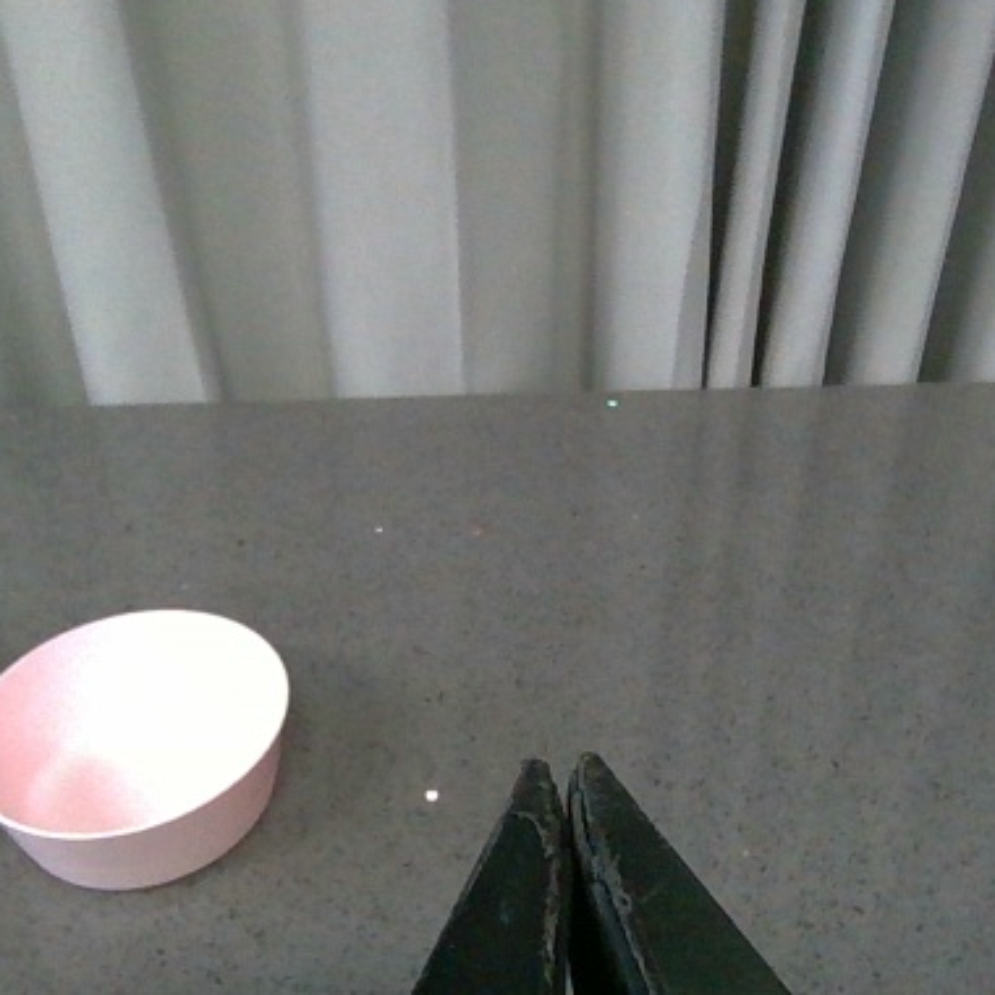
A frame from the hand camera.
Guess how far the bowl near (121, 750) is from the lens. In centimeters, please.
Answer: 42.4 cm
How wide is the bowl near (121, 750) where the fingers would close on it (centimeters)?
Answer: 11.8 cm
